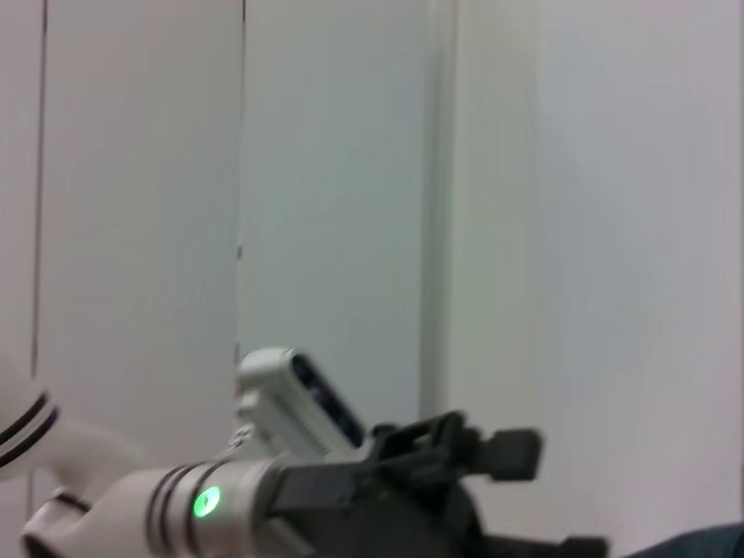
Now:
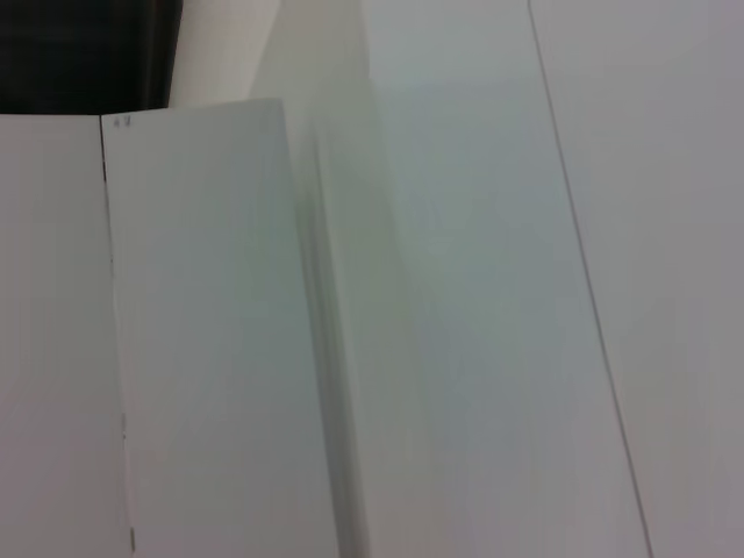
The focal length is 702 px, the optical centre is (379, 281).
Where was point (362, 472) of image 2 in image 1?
[447, 325]
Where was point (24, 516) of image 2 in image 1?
[143, 311]
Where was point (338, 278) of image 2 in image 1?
[453, 138]
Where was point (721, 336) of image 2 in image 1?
out of view
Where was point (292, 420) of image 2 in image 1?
[387, 268]
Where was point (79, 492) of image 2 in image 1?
[192, 298]
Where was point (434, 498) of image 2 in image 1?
[519, 352]
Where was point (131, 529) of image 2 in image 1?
[234, 339]
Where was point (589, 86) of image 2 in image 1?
out of view
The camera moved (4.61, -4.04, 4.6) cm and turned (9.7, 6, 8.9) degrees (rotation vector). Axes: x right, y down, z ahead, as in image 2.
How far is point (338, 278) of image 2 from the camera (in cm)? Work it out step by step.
In image 1: (453, 138)
Lens distortion: small
Corrected for the turn = (453, 138) rotated by (-9.7, -6, -8.9) degrees = (365, 255)
Shift in x = 365 - 338 = 27 px
Pixels from centre = 365 - 379 = -14 px
Depth = (focal length * move right - pixels from centre * move ahead) / shift = (702 * 4.61 - (-14) * 4.6) / 27 = (3236.22 - (-64.4)) / 27 = 3300.62 / 27 = 122.2 cm
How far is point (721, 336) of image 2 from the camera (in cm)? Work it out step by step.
In image 1: out of view, so can't triangulate
Depth by eye ≈ 44.5 cm
